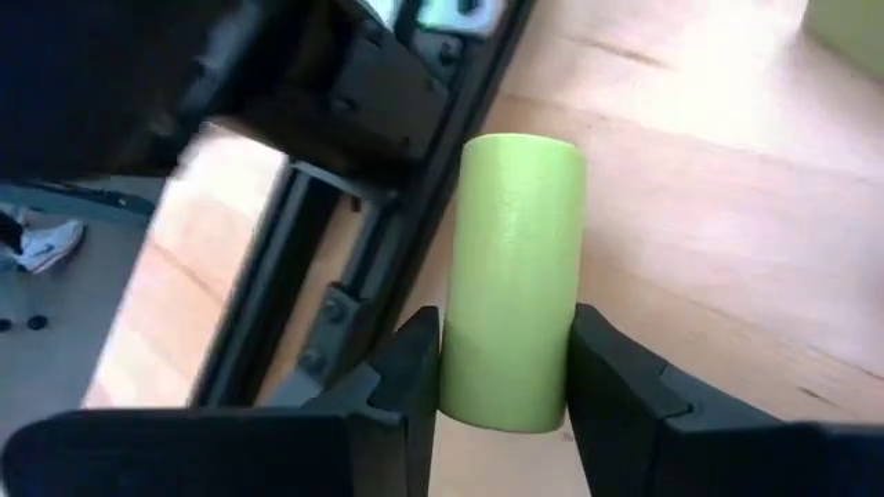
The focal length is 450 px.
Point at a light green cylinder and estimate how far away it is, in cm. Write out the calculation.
Location: (514, 283)
Edge pixels: (499, 428), (528, 136)
Size in the image = √((528 - 499)² + (428 - 136)²) = 293 px
True size ≈ 6.1 cm
Depth = focal length · true size / size in the image = 450 · 6.1 / 293 = 9.4 cm
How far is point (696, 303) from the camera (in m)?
0.134
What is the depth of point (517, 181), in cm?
9.6
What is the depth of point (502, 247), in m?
0.094
